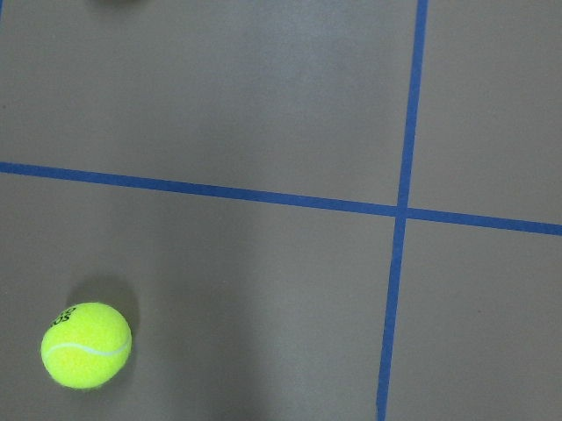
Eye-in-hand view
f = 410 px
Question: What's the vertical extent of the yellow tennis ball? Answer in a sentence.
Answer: Its top is 0.066 m up.

